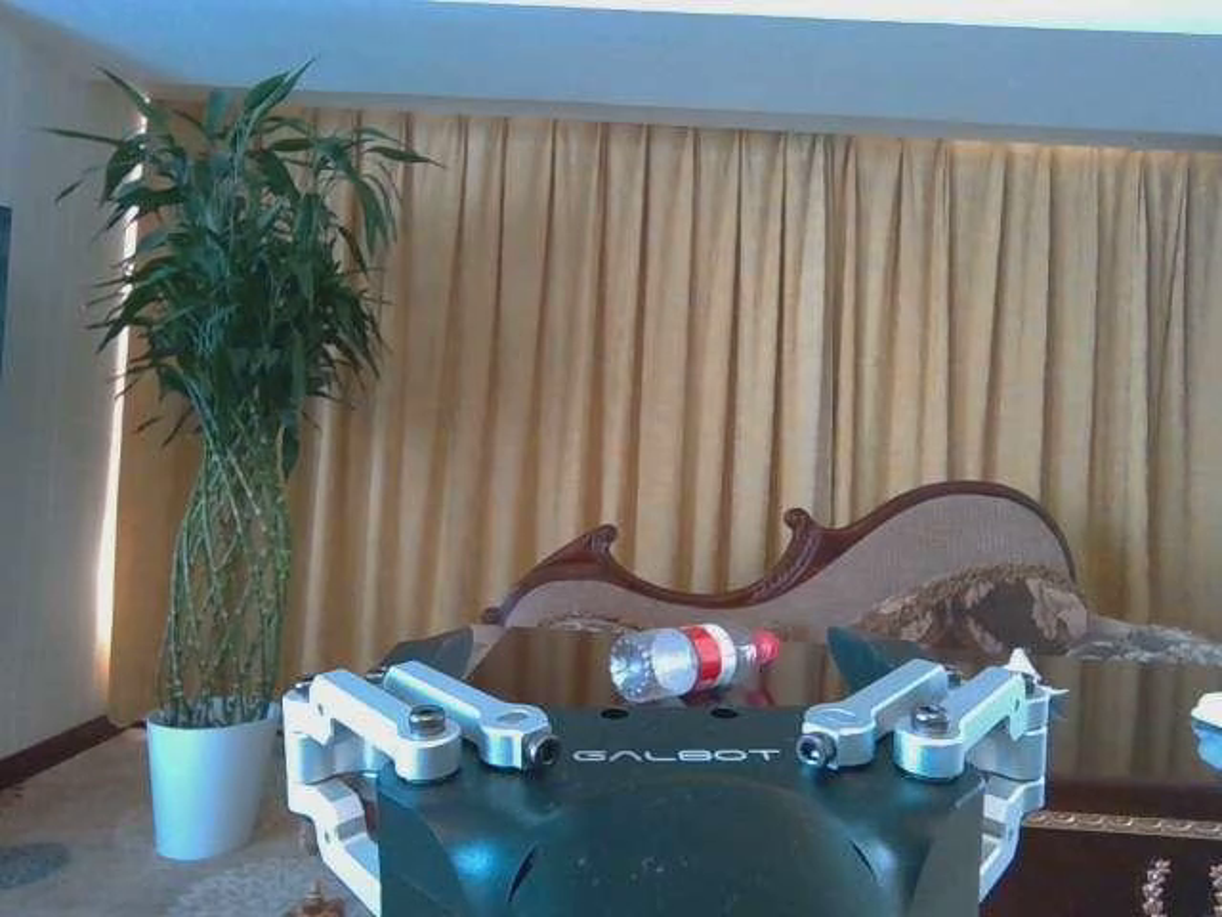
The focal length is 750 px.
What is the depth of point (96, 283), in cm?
250.7
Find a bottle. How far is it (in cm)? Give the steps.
Pixel: (673, 660)
Endpoints: (689, 628), (699, 690)
Size in pixels = √((699 - 689)² + (690 - 628)²) = 63 px
Actual size ≈ 5.9 cm
Depth = focal length · actual size / size in pixels = 750 · 5.9 / 63 = 70.2 cm
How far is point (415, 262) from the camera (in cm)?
269.2
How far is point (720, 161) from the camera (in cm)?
271.1
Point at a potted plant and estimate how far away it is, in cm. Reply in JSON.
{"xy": [243, 297], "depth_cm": 189.7}
